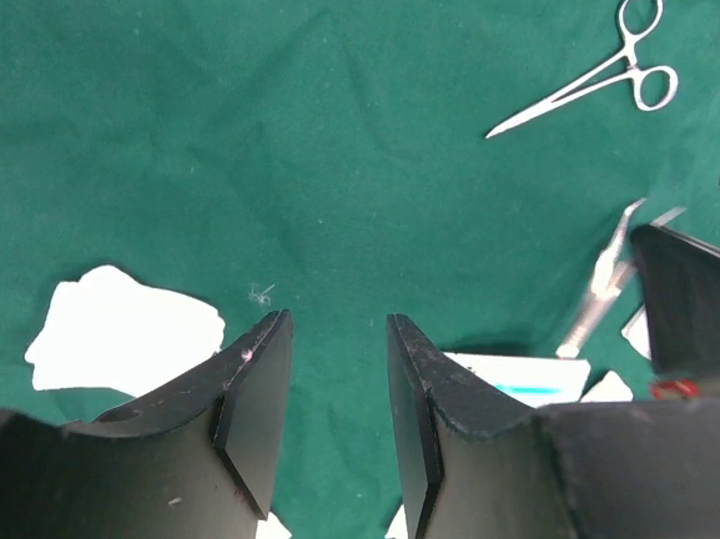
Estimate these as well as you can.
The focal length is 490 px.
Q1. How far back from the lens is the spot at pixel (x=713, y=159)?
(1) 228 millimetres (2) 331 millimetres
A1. (2)

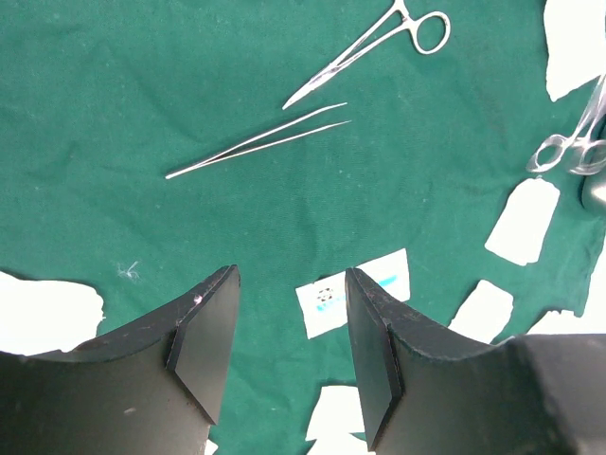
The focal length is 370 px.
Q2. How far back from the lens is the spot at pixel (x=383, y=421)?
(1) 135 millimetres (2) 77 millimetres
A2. (2)

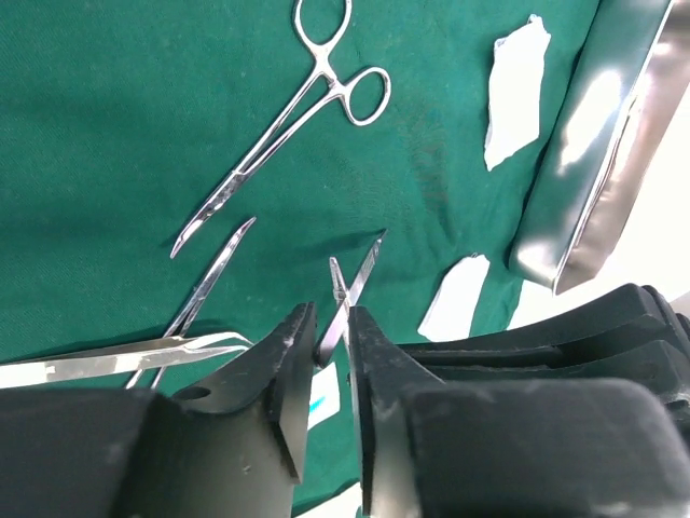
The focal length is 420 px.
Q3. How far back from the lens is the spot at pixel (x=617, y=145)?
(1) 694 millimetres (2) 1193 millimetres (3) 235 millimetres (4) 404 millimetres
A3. (4)

